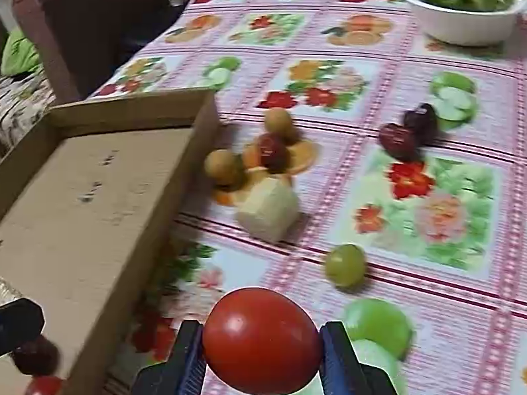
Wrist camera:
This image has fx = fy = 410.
Operator: Could you tell me the width of the green grape near (345, 264)? (in centimetres)
Robot: 2.3
Operator: The big tomato near (260, 352) vs the green grape near (345, 264), which is nearer the lens?
Robot: big tomato
Operator: Estimate the true distance between the tablecloth near (479, 315) and the big tomato near (260, 352). (in centimetres)
Robot: 13.8
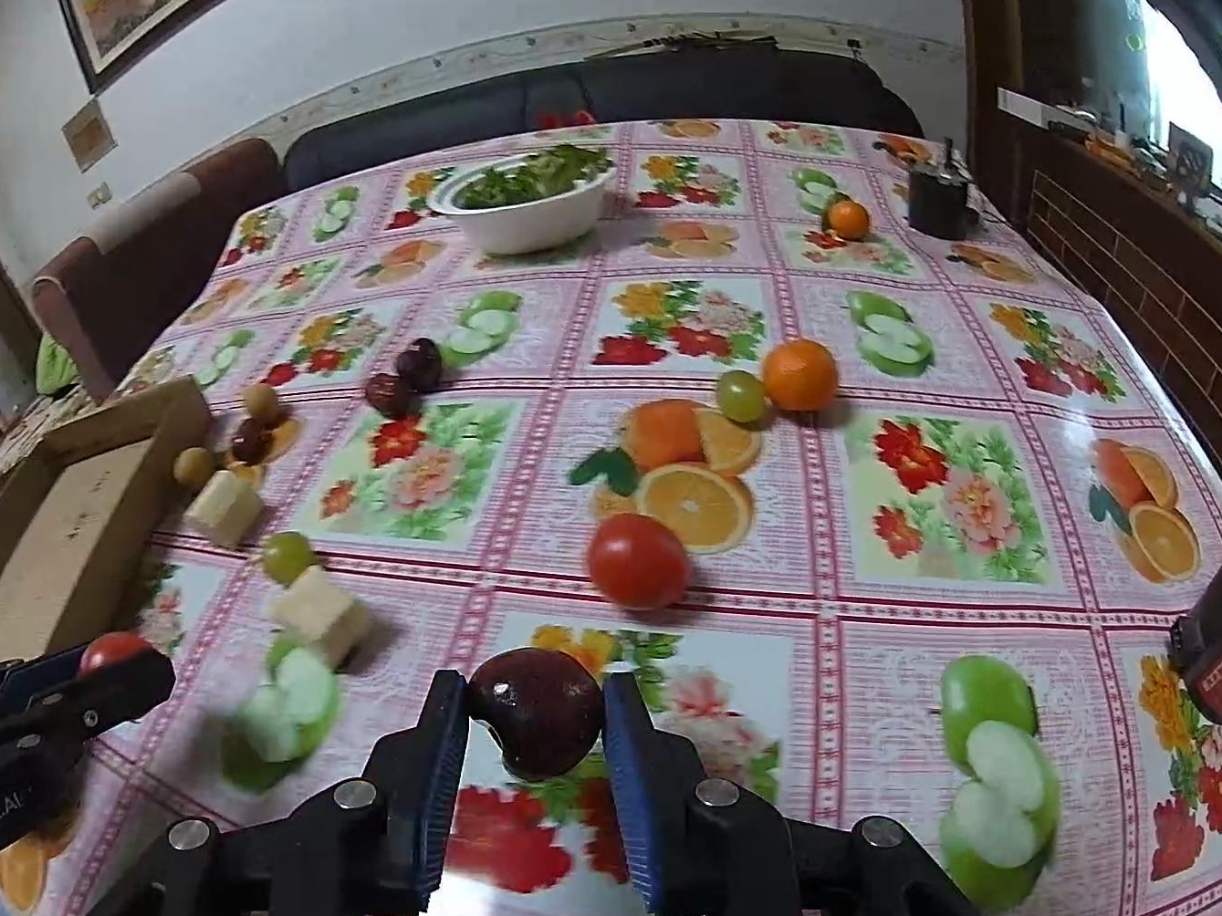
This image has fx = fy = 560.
Operator: Could you tell me the width of the dark plum near (536, 722)? (in centimetres)
Robot: 2.5
Operator: The dark plum near (536, 722) vs the worktop near (835, 554), which is nearer the lens?
Robot: dark plum
Operator: Estimate the true distance between the worktop near (835, 554) and the dark plum near (536, 722). (in centimetres)
Robot: 13.6
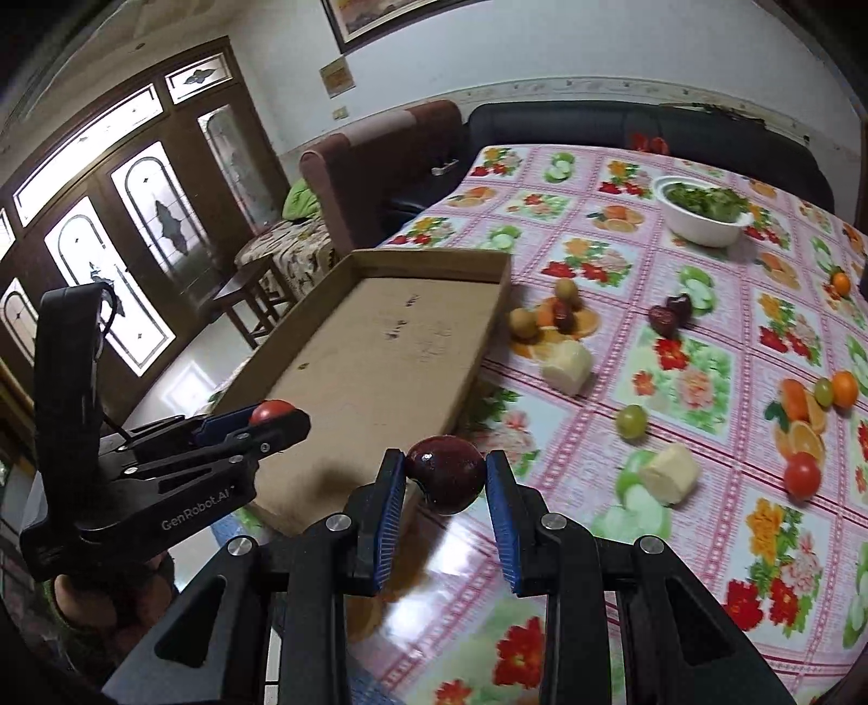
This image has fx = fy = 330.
Operator: Could you tell me the width of the shiny dark-red plum near (446, 473)? (in centimetres)
Robot: 2.5
